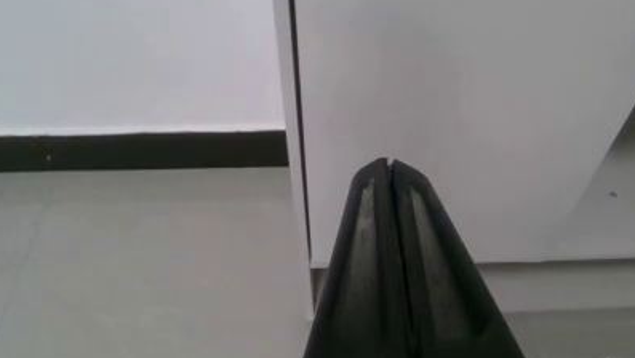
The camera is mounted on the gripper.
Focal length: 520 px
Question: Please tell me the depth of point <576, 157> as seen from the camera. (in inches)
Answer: 17.3 inches

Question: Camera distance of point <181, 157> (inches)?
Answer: 32.3 inches

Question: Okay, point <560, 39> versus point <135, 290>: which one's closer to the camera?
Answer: Point <560, 39>

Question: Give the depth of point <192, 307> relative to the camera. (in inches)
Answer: 27.6 inches

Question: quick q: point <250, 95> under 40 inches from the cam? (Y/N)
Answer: Y

